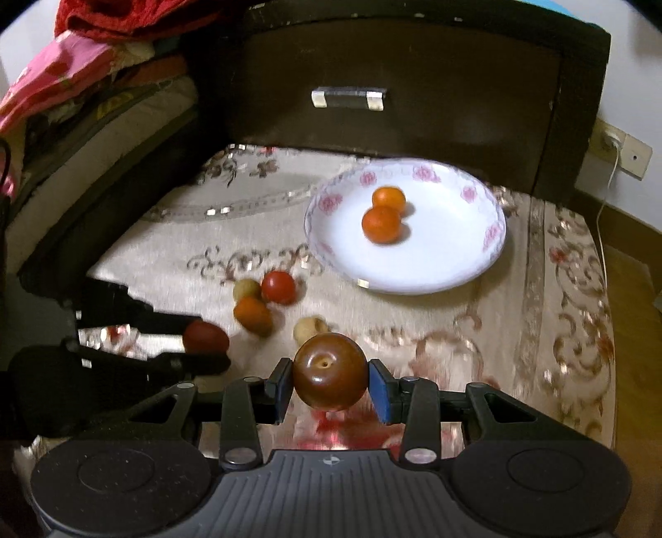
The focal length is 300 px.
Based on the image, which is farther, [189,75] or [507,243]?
[189,75]

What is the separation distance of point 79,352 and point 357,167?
29.7 centimetres

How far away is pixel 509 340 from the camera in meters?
0.201

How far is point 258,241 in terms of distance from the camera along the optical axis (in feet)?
1.017

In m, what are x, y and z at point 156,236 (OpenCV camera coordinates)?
(-0.226, -0.072, 0.344)

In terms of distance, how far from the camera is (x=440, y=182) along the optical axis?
0.294 meters

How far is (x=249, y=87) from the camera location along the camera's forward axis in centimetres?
35.0

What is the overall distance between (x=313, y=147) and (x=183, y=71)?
260 millimetres

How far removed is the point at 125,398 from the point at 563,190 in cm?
41.4

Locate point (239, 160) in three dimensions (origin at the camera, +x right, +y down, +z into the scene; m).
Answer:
(-0.142, -0.201, 0.422)

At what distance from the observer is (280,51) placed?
28.7 cm

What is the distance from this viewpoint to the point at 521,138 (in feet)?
0.805

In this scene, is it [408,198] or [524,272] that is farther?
[408,198]

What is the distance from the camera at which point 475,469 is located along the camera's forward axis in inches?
1.93

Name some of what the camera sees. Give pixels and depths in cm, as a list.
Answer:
- brown-red tomato (328,371): 12.5 cm

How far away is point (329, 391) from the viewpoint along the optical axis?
0.124 meters

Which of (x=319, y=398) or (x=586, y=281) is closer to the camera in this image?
(x=319, y=398)

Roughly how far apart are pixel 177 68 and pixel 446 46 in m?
0.391
